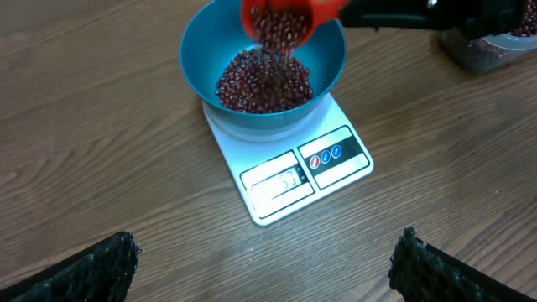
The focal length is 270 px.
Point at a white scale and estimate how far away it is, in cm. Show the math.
Pixel: (294, 163)
Edge pixels: (229, 167), (343, 114)
Size in the image = √((343 − 229)² + (167 − 114)²) = 126 px
Physical size ≈ 14.9 cm
Distance = focal length × physical size ÷ size in the image = 270 × 14.9 ÷ 126 = 31.9 cm
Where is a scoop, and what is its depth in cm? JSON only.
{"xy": [323, 16], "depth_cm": 22.1}
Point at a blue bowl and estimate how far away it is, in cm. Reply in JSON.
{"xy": [215, 40], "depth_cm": 31.8}
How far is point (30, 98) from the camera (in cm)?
37.9
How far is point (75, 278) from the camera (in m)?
0.068
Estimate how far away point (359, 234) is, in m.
0.295
